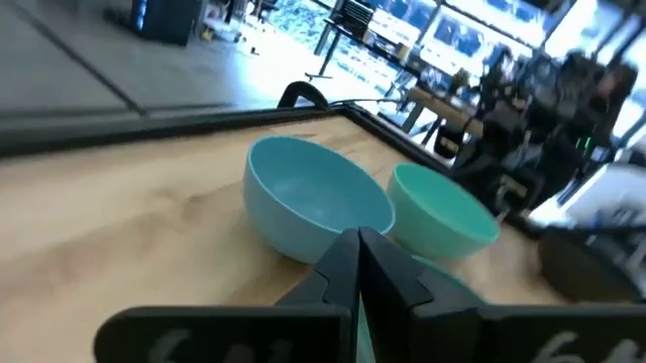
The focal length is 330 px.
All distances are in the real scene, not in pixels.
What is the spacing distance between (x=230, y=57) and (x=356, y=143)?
360.9 centimetres

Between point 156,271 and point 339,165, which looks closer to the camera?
point 156,271

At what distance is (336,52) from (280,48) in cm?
92.2

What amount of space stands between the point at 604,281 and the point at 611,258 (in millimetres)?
131

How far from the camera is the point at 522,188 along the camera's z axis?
48.3 centimetres

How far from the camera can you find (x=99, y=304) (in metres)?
0.203

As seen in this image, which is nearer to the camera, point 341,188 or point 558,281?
point 341,188

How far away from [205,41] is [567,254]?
4.210 meters

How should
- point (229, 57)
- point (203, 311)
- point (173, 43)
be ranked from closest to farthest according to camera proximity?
point (203, 311), point (173, 43), point (229, 57)

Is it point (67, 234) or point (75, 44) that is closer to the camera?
point (67, 234)

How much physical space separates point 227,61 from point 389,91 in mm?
2308

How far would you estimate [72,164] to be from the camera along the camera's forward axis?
0.929ft

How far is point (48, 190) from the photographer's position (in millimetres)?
252

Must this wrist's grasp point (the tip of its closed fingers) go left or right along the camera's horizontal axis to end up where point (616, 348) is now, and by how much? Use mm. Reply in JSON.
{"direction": "right", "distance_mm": 22}

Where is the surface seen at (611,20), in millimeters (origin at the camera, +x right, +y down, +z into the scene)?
(2466, -1424, 2807)

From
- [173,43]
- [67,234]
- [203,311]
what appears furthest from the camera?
[173,43]

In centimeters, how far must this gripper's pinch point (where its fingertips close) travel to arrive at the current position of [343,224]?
24.3

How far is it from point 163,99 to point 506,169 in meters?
2.354

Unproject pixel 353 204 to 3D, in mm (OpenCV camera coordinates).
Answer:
(30, 21, 358)

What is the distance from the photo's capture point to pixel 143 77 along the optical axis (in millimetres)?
2424

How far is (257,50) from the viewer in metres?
4.594

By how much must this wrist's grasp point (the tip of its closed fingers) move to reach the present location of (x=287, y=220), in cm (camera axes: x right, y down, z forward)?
(-4.0, 0.8, 14.1)

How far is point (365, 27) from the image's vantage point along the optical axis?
14.530 ft

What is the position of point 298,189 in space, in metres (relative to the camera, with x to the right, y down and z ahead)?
(-0.031, 0.005, 0.365)

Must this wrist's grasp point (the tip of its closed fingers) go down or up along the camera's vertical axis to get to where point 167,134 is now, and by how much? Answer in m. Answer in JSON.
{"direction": "up", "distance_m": 0.077}

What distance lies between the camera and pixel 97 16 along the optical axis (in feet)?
9.744

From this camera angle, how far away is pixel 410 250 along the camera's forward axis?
1.321 feet
